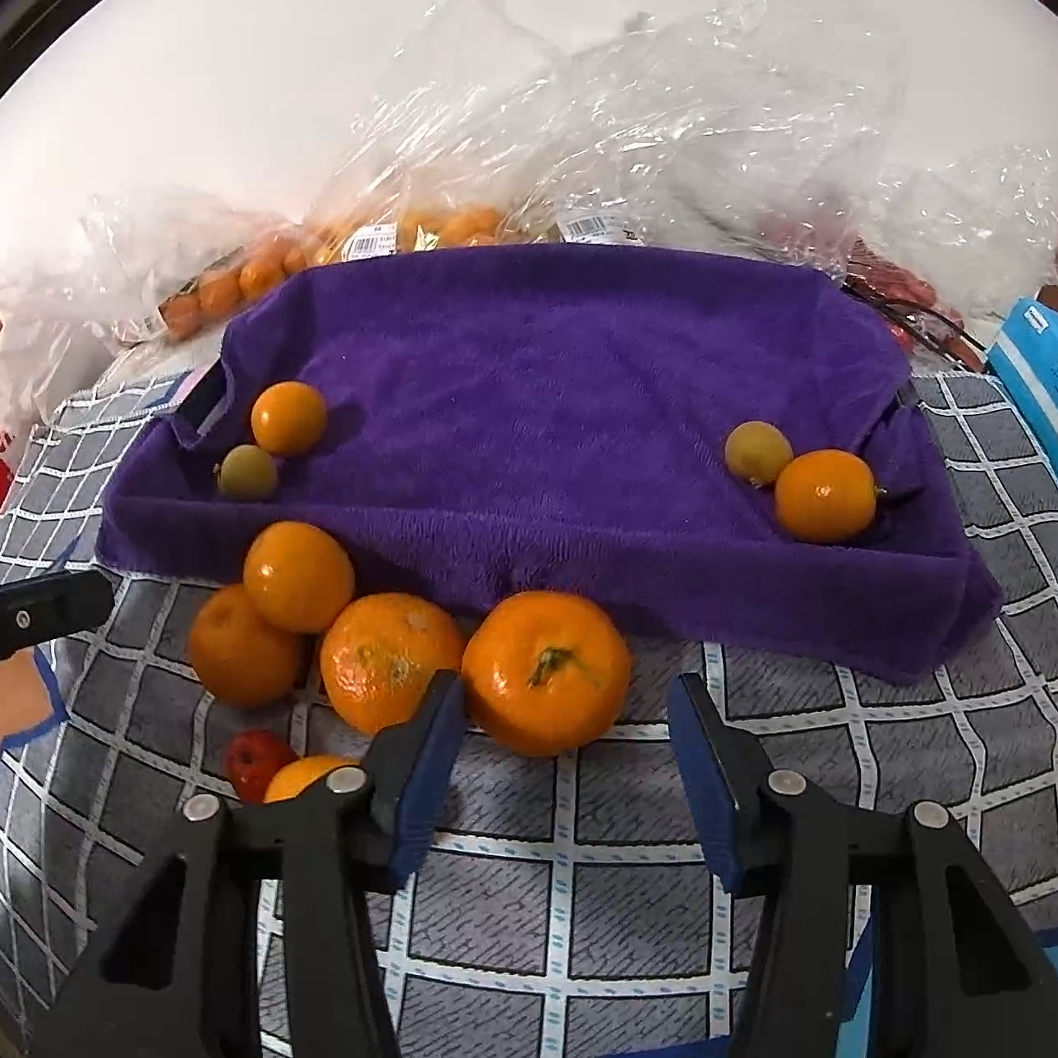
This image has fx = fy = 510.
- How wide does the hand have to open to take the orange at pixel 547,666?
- 40 mm.
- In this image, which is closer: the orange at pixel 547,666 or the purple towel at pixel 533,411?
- The orange.
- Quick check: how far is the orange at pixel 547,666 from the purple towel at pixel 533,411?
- 130 mm.
